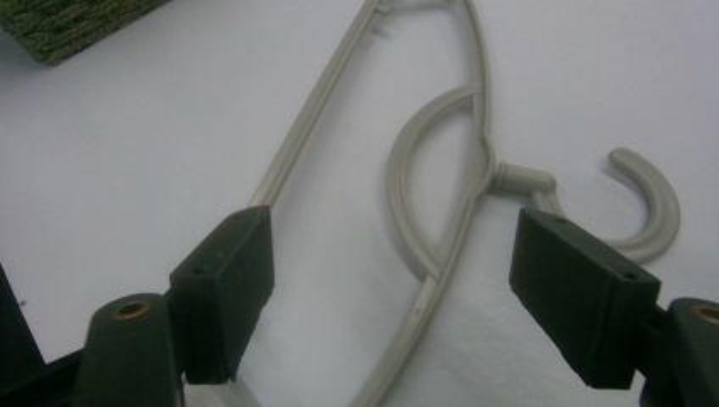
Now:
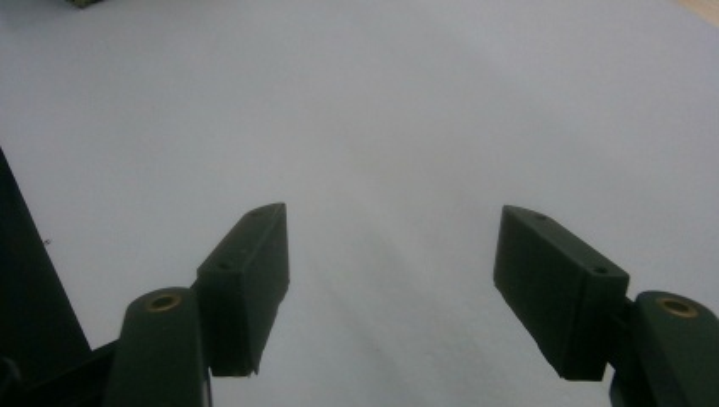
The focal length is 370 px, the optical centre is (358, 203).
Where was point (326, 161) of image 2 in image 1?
[303, 170]
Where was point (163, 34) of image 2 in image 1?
[131, 74]
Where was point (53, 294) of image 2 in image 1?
[27, 358]
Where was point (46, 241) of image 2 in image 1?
[22, 302]
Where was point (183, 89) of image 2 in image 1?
[153, 123]
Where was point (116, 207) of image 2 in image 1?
[90, 255]
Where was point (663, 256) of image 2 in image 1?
[715, 210]
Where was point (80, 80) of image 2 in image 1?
[53, 134]
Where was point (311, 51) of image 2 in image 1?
[278, 61]
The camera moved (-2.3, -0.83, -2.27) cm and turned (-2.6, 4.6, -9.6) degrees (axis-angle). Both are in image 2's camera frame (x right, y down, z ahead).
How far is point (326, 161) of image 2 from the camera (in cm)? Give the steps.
Same point in image 1: (303, 170)
Lens distortion: small
Corrected for the turn = (303, 170) rotated by (2.6, -4.6, 9.6) degrees = (280, 141)
Parallax in x = 280 - 326 = -46 px
Pixels from centre = 280 - 358 = -78 px
Depth = (focal length × move right - pixels from centre × move ahead) / parallax = (370 × (-2.3) - (-78) × (-2.27)) / (-46) = (-851 - 177.06) / (-46) = -1028.06 / (-46) = 22.3 cm
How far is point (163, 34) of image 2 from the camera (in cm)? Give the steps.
Same point in image 1: (131, 74)
Lens distortion: small
Corrected for the turn = (131, 74) rotated by (2.6, -4.6, 9.6) degrees = (112, 6)
Parallax in x = 112 - 163 = -51 px
Pixels from centre = 112 - 358 = -246 px
Depth = (focal length × move right - pixels from centre × move ahead) / parallax = (370 × (-2.3) - (-246) × (-2.27)) / (-51) = (-851 - 558.42) / (-51) = -1409.42 / (-51) = 27.6 cm
